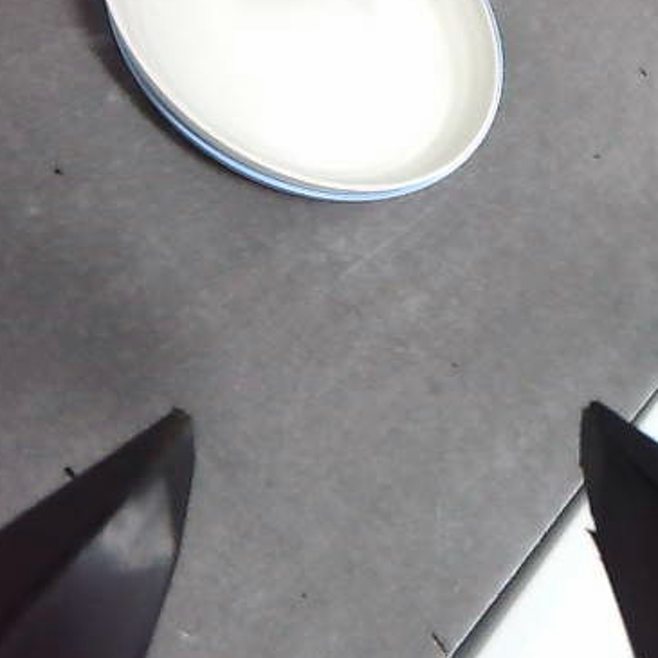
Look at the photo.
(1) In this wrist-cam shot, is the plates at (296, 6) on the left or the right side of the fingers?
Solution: left
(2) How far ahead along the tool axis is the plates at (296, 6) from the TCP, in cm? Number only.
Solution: 32.9
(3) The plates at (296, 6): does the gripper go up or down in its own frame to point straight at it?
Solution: up
